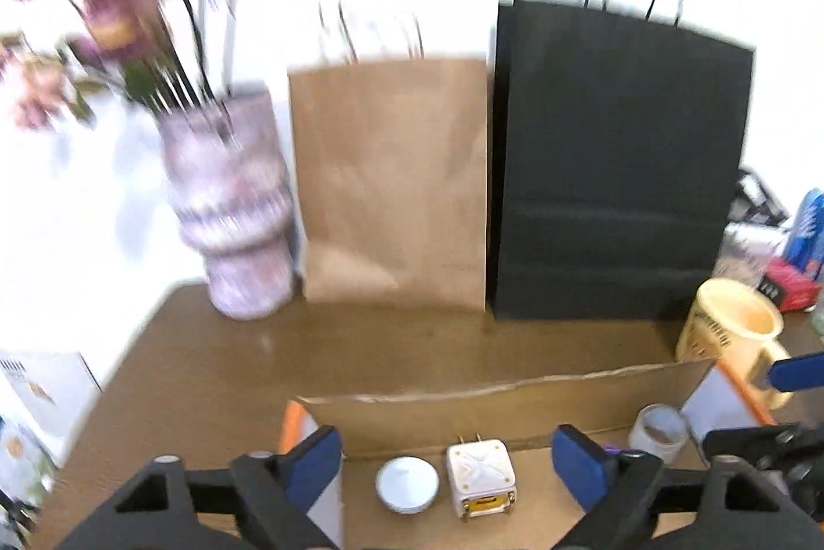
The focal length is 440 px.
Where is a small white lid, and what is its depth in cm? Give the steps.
Pixel: (406, 482)
Edges: (375, 485), (438, 485)
Apparent size = 438 - 375 = 63 px
Real size ≈ 4.3 cm
Distance from the camera = focal length · real size / apparent size = 440 · 4.3 / 63 = 30.0 cm
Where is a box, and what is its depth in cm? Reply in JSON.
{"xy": [519, 414], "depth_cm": 31.1}
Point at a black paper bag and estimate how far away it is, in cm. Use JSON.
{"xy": [619, 138], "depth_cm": 35.2}
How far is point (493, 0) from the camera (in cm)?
35.7
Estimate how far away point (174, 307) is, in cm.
47.8
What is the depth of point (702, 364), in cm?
31.3
